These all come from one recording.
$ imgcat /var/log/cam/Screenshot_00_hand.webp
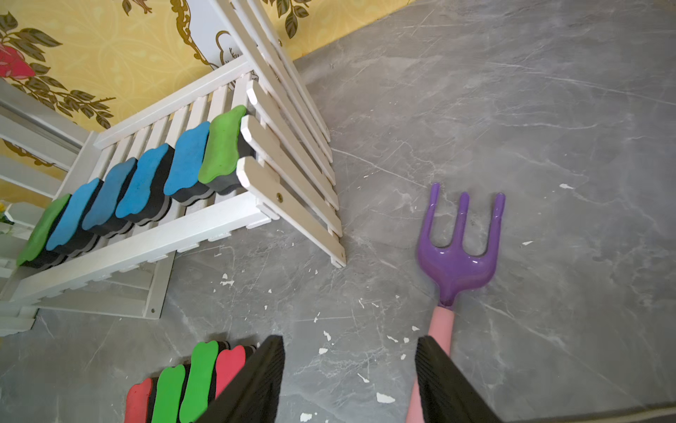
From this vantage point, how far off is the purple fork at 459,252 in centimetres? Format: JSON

{"estimate_cm": 23.4}

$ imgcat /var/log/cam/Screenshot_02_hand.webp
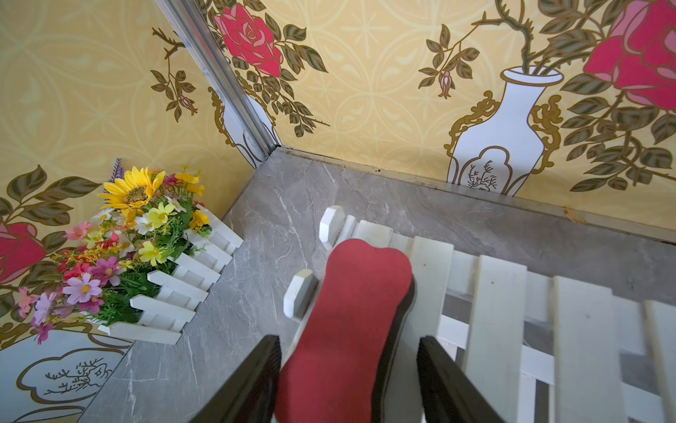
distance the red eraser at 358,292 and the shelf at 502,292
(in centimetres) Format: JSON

{"estimate_cm": 6.4}

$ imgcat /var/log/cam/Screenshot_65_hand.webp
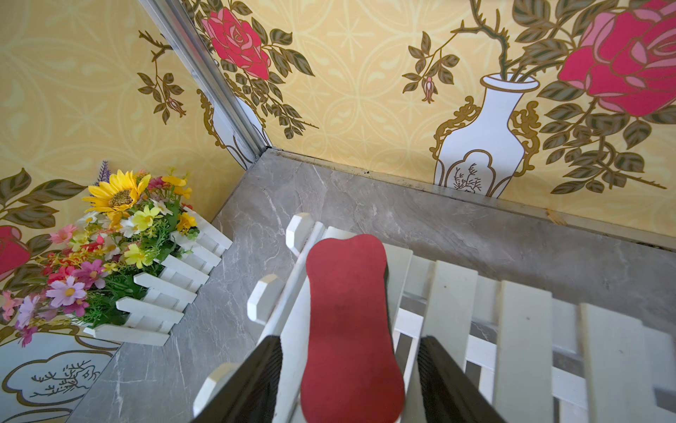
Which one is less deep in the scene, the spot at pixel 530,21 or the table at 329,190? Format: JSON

{"estimate": "spot at pixel 530,21"}

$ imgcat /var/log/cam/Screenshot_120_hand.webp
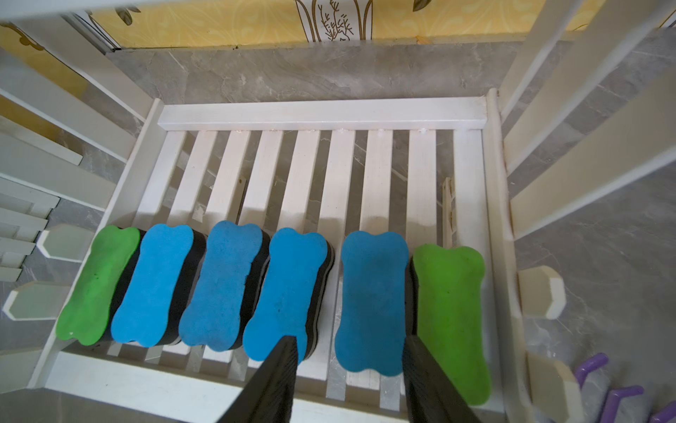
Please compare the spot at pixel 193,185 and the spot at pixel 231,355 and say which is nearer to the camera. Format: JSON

{"estimate": "spot at pixel 231,355"}

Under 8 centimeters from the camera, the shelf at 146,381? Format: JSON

{"estimate": false}

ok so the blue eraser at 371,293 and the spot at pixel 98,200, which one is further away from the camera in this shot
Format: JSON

{"estimate": "spot at pixel 98,200"}

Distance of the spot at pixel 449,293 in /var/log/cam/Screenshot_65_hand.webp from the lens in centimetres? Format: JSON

{"estimate_cm": 11.2}

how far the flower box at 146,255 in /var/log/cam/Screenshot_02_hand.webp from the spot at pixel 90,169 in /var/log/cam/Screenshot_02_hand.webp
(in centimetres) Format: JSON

{"estimate_cm": 16.5}

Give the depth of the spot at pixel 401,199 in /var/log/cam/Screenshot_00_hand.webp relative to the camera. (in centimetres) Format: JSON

{"estimate_cm": 28.9}

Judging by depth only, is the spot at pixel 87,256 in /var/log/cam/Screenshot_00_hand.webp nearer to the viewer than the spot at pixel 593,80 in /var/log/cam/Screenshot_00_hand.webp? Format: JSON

{"estimate": true}

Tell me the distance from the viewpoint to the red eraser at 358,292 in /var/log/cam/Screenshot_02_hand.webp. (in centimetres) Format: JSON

{"estimate_cm": 9.8}

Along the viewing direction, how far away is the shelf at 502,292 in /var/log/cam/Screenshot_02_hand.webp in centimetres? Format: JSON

{"estimate_cm": 10.4}

